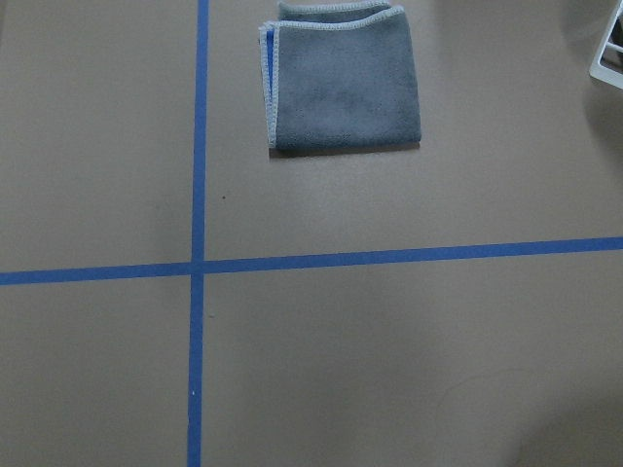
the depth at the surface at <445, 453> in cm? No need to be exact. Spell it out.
Thirty-one centimetres.

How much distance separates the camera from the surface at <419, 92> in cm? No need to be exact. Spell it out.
Thirty-nine centimetres.

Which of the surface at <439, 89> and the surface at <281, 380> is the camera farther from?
The surface at <439, 89>.

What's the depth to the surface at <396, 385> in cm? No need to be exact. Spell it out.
Thirty-three centimetres.

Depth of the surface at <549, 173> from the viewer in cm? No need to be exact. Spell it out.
Thirty-six centimetres.

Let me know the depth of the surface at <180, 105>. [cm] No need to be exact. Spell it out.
Thirty-nine centimetres.

